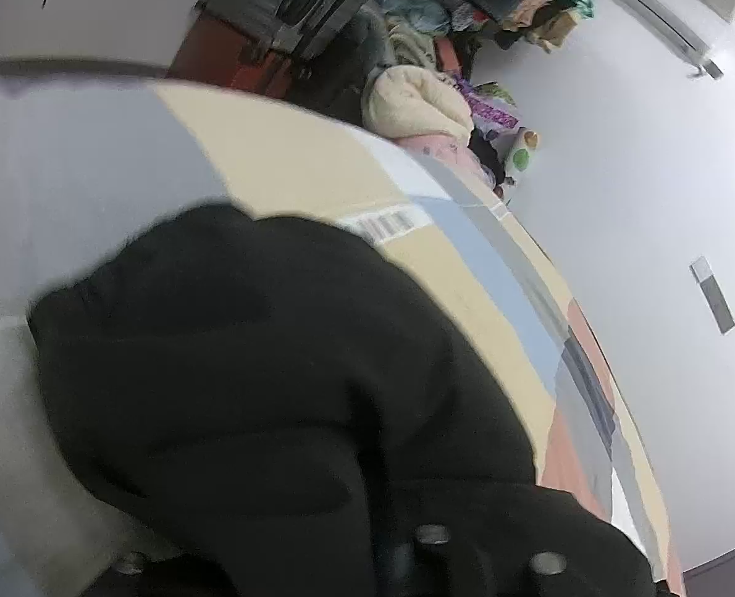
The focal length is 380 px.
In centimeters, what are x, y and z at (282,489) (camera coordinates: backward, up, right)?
(-8.5, -4.7, -2.1)

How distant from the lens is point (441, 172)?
63.9 cm

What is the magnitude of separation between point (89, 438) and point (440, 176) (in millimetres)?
614

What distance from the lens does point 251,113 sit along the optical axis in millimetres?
318

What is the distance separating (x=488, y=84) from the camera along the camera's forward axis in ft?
4.694

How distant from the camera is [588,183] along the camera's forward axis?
1451 mm

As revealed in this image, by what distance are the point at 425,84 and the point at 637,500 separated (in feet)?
4.867

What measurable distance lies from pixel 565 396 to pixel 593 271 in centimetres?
135.7

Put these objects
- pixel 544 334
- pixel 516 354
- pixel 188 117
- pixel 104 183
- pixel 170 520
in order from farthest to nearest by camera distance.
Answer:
pixel 544 334
pixel 516 354
pixel 188 117
pixel 104 183
pixel 170 520

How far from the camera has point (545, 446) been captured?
310mm

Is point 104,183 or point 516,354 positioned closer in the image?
point 104,183

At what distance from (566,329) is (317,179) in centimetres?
51.8

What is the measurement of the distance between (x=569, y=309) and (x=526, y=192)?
1.087 meters

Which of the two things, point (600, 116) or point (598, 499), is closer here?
point (598, 499)

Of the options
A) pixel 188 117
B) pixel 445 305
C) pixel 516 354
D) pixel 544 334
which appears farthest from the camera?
pixel 544 334

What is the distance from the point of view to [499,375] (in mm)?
314

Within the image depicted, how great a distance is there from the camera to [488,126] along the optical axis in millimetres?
1476

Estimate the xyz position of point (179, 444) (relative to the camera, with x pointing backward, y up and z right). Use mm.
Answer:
(-85, -37, -49)

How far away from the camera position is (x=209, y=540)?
2.90 inches

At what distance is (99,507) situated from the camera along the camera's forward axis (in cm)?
7.8

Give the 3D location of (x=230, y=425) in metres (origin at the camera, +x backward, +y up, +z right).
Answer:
(-0.092, -0.033, -0.036)

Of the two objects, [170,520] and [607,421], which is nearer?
[170,520]

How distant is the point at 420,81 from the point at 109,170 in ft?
4.737
